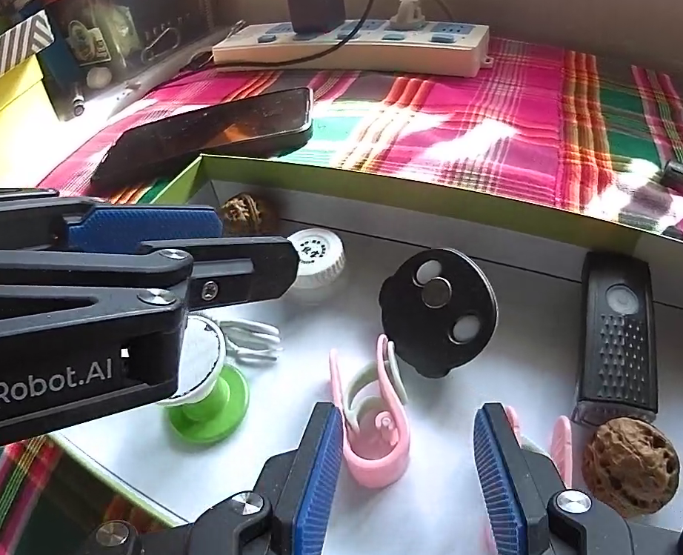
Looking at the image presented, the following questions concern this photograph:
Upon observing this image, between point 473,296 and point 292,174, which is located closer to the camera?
point 473,296

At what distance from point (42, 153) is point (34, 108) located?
0.054 metres

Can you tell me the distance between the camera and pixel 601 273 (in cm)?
14.7

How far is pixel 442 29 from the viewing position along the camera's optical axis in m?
0.345

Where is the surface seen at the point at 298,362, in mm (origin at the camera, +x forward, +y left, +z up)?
(169, 17, -32)

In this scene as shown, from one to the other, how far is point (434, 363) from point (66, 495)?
6.13 inches

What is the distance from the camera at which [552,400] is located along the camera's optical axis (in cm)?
14.1

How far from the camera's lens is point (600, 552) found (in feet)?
0.181

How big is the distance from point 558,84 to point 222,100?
0.903 feet

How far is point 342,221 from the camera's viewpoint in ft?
0.679

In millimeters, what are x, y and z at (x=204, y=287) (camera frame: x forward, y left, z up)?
(110, 34, -2)

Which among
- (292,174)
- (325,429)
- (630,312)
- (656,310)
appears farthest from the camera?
(292,174)

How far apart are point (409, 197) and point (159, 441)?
0.137 metres

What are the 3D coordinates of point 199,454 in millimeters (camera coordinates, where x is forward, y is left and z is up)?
(149, 52, -62)

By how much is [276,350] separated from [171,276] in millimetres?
84

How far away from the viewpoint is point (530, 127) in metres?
0.266

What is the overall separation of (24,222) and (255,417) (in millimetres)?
104

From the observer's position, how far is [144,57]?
0.479 metres

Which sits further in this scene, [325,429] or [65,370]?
[325,429]

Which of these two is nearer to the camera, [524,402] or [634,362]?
[634,362]

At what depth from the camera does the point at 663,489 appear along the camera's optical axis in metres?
0.093

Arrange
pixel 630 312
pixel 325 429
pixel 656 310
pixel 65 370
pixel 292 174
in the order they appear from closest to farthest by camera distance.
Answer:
pixel 65 370 < pixel 325 429 < pixel 630 312 < pixel 656 310 < pixel 292 174

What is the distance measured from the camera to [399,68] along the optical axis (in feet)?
1.129
